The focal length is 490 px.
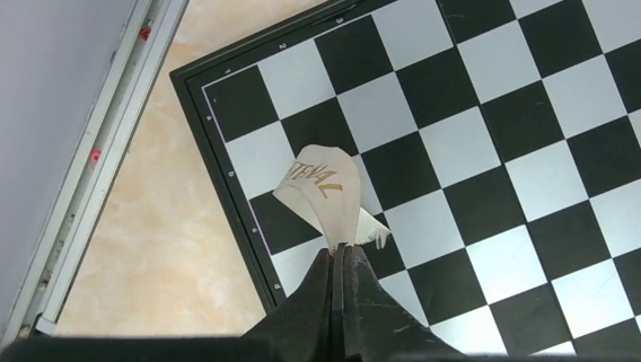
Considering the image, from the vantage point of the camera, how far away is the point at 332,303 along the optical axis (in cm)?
9.9

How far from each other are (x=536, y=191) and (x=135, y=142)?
245 millimetres

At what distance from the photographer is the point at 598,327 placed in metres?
0.261

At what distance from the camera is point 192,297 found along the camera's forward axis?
313 millimetres

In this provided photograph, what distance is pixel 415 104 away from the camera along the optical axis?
272 millimetres

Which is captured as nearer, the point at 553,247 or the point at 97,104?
the point at 553,247

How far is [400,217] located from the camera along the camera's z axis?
0.899ft

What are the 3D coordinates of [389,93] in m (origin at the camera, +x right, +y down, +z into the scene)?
(0.039, -0.049, 0.273)

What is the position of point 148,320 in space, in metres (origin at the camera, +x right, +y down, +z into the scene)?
(-0.111, 0.091, 0.318)

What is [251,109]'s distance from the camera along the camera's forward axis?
0.285 m

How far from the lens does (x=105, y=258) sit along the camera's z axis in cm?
32.1

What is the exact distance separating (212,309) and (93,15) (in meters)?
0.208

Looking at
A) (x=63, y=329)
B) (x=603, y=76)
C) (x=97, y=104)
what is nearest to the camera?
(x=603, y=76)

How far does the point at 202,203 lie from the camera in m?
0.311

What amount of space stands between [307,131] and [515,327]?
0.530 ft

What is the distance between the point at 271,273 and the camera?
0.286 metres

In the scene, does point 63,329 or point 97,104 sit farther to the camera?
point 97,104

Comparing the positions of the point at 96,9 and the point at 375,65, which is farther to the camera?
the point at 96,9

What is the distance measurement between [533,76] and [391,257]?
127 millimetres

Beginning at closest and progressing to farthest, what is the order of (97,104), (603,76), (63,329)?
(603,76) → (63,329) → (97,104)

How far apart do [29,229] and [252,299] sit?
0.606 ft

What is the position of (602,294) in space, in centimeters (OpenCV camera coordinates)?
(15.6, 6.3, 26.0)

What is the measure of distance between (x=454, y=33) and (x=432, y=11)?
17 millimetres
